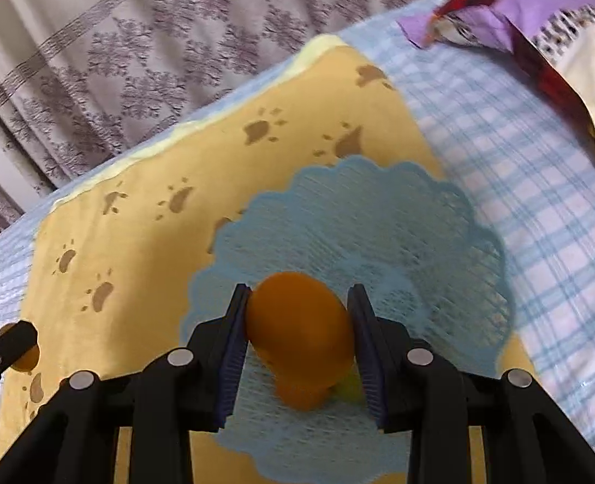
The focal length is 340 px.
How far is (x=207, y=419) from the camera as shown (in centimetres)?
6.8

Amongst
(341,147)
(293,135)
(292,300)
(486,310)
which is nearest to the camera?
(292,300)

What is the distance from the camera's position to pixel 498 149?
254 millimetres

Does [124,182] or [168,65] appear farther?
[168,65]

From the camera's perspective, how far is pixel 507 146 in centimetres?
25.1

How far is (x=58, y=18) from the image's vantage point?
0.513 meters

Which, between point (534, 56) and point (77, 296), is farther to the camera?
point (77, 296)

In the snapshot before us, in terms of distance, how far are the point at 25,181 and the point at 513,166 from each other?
1.082 meters

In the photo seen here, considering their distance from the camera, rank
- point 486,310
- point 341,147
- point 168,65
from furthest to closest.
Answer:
1. point 168,65
2. point 341,147
3. point 486,310

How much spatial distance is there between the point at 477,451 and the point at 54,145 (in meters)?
0.973

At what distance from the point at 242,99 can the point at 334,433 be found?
0.474 metres

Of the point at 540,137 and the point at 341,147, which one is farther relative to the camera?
the point at 341,147

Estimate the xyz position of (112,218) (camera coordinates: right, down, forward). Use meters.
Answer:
(-0.276, -0.030, 0.448)

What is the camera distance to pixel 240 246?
259 millimetres

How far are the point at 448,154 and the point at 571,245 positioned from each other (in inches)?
5.49

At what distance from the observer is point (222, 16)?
61.6 cm

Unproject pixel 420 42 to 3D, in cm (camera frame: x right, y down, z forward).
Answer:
(17.4, -27.5, 38.7)

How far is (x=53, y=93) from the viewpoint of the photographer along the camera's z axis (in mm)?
643

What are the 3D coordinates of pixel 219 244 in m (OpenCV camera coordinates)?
(-0.060, 0.002, 0.254)

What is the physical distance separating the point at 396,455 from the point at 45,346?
17.51 inches

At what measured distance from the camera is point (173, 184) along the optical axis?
43.3 centimetres

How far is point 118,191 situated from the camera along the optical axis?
0.480 m

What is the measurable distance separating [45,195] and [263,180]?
2.670 ft
